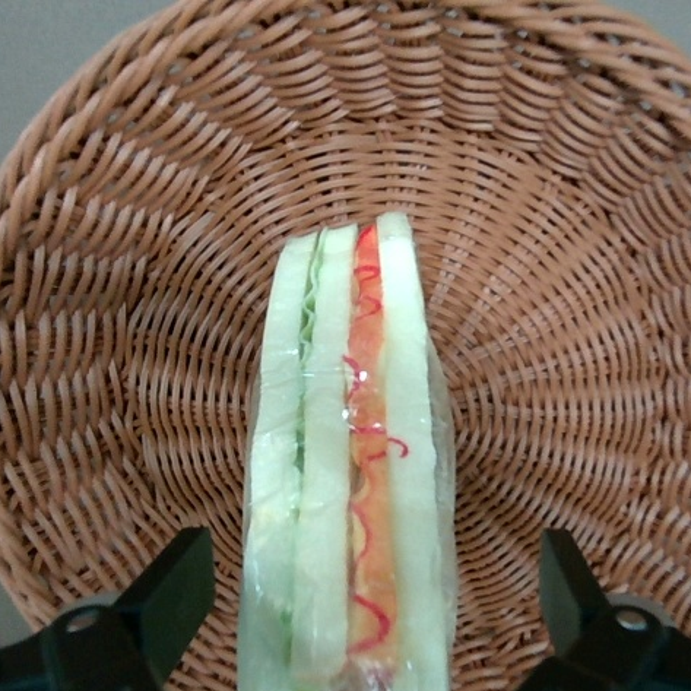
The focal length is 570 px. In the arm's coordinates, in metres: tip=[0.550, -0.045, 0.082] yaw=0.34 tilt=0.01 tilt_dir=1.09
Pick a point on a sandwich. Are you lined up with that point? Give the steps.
Sandwich: at (346, 466)
Where the gripper would land: (381, 539)
Gap right in the image ≈ -0.007 m
Gap up in the image ≈ 0.028 m
Image right, in the arm's axes = (cos(yaw), sin(yaw)) = (cos(0.34), sin(0.34)) = (0.943, 0.333)
Image up, in the arm's axes = (-sin(yaw), cos(yaw)) = (-0.333, 0.943)
Move = gap right × image right + gap up × image up = -0.007 × (0.943, 0.333) + 0.028 × (-0.333, 0.943) = (-0.016, 0.024) m
Goal = tip + move = (0.550, -0.045) + (-0.016, 0.024) = (0.534, -0.021) m
Length of the move = √((-0.016)² + 0.024²) = 0.029 m
Lined up (within 0.02 m)? 0.029 ≥ 0.02, so no
